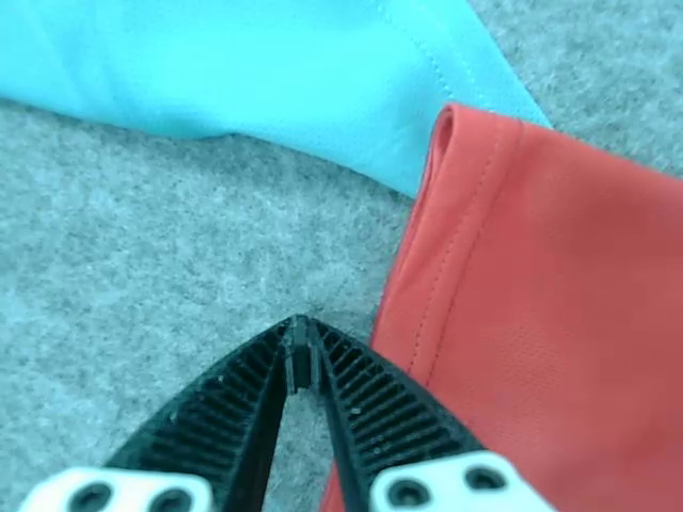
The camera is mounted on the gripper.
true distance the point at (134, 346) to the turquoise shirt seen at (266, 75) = 7.7 cm.
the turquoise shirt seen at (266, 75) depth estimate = 11.0 cm.
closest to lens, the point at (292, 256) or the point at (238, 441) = The point at (238, 441).
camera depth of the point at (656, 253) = 12.2 cm.
